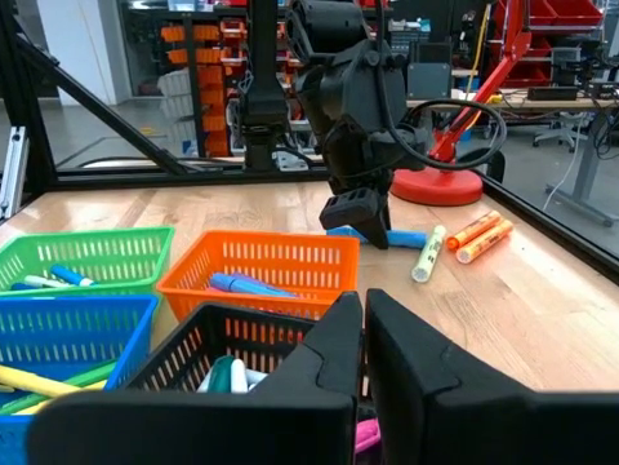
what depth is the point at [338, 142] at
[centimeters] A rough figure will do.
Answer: About 44 cm from the camera.
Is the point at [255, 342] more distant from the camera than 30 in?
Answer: no
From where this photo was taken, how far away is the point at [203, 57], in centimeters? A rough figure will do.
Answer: Close to 237 cm.
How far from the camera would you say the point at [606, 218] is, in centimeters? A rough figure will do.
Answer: The camera is 233 cm from the point at [606, 218].
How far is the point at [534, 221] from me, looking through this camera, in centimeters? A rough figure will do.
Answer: 56 cm from the camera.
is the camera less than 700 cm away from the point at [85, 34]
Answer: yes
